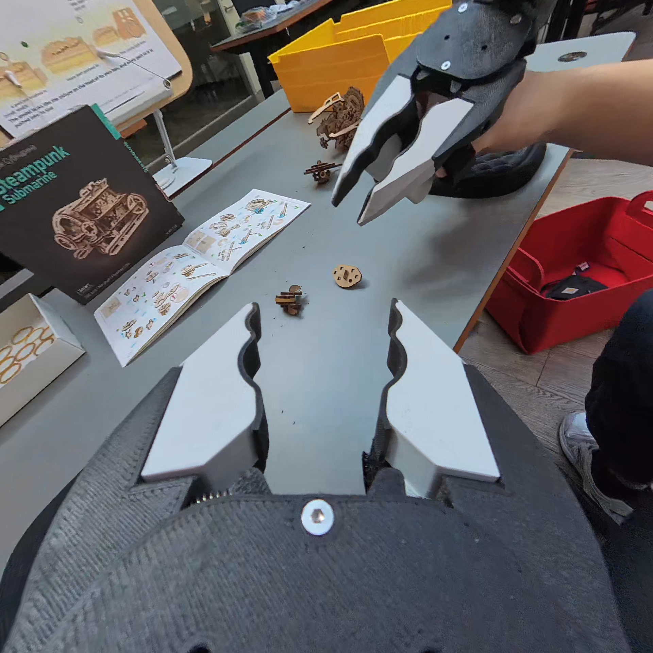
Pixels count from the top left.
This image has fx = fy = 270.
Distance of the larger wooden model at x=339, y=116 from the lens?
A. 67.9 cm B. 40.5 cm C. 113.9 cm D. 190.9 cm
B. 40.5 cm
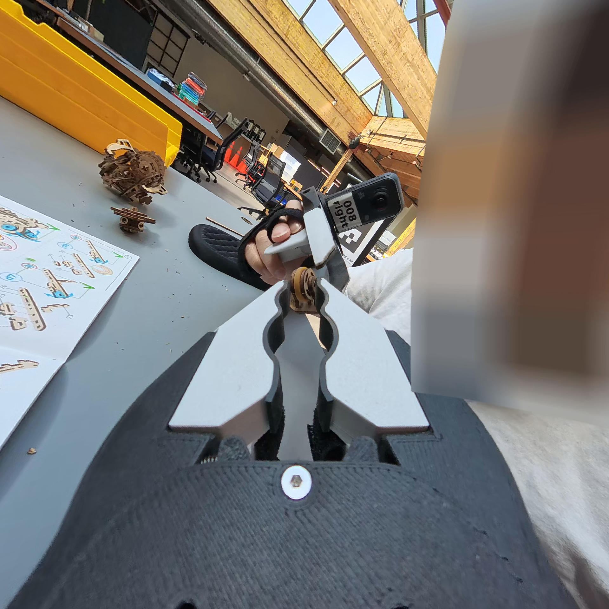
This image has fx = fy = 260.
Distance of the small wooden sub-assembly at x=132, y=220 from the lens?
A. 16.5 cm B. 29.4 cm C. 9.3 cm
B. 29.4 cm
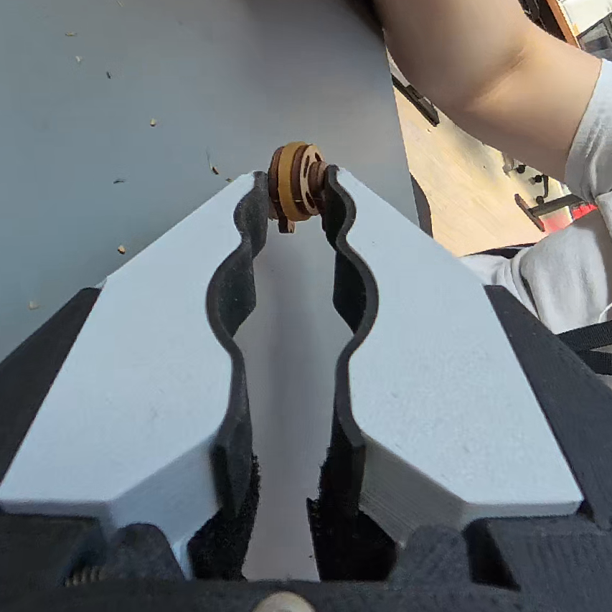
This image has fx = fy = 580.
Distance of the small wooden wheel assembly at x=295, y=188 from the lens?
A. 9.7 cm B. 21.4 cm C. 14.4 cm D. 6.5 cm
C. 14.4 cm
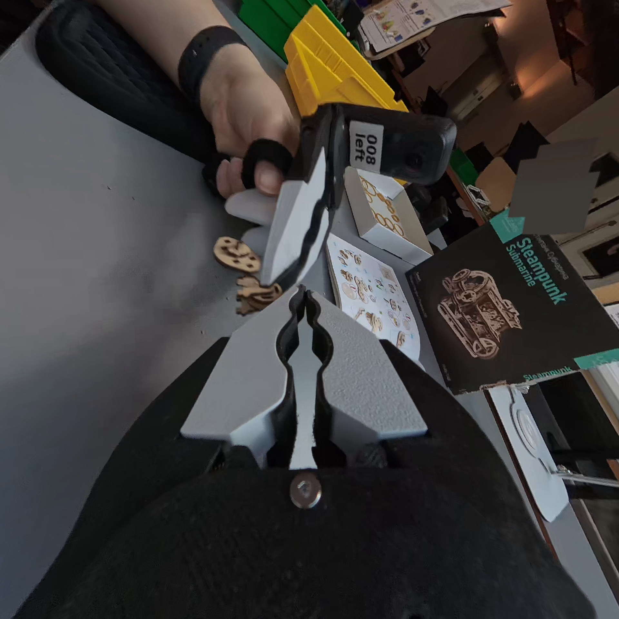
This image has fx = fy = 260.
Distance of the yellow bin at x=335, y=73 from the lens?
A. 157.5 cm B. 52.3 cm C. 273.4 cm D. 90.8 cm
B. 52.3 cm
